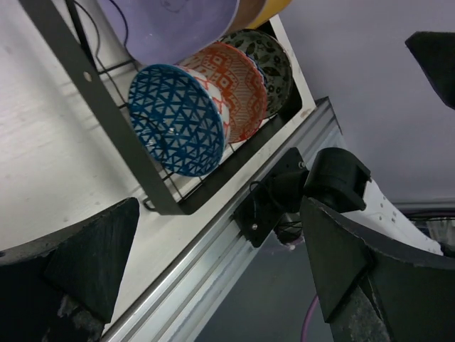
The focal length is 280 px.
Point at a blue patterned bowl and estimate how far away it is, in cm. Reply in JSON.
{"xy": [175, 119], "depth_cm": 29.2}
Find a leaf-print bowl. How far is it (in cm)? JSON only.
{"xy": [259, 45], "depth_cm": 35.6}
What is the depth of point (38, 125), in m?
0.247
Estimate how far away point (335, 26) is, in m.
0.532
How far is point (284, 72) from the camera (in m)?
0.355
